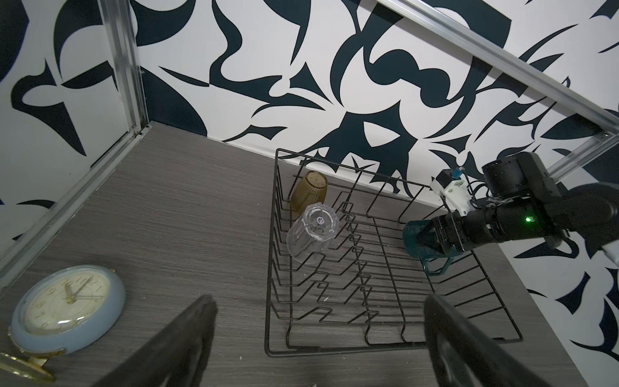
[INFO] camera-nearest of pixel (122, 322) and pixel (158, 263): Pixel (122, 322).
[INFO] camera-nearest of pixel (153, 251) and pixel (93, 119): Pixel (153, 251).
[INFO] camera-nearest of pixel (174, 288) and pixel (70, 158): Pixel (174, 288).
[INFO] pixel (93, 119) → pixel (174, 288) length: 36.5 centimeters.
